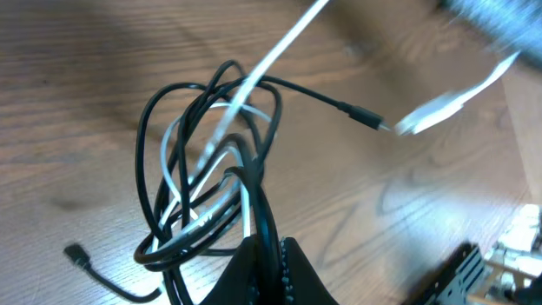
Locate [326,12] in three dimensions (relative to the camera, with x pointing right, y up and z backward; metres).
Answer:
(0.083, 0.211, -0.425)

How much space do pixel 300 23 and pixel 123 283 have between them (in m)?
0.381

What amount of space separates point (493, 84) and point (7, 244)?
0.947 m

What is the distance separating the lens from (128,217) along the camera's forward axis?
26.9cm

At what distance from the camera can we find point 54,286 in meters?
0.236

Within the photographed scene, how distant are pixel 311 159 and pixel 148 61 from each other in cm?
23.1

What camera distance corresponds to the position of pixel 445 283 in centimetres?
49.1

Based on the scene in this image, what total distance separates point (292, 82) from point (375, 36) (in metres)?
0.208

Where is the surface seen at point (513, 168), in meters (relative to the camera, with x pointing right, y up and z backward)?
(0.633, -0.041, -0.730)

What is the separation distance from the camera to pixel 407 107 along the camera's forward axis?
512 mm

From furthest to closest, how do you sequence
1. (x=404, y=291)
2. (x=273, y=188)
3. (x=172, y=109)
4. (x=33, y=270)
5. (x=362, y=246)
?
1. (x=404, y=291)
2. (x=362, y=246)
3. (x=273, y=188)
4. (x=172, y=109)
5. (x=33, y=270)

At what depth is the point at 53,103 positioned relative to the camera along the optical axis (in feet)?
0.805

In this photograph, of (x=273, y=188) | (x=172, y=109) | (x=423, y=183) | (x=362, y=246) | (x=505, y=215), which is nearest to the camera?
(x=172, y=109)

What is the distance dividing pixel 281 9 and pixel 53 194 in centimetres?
33.8

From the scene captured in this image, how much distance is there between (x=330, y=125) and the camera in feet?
1.349

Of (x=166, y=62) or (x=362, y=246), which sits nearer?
(x=166, y=62)

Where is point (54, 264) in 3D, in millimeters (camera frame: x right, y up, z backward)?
(-185, -95, -237)

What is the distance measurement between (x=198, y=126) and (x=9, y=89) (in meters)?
0.160

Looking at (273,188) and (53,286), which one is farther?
(273,188)

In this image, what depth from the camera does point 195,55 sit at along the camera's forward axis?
0.315 metres

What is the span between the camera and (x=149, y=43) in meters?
0.291

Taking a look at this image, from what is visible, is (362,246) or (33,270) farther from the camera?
(362,246)

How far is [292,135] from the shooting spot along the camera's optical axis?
1.230 feet
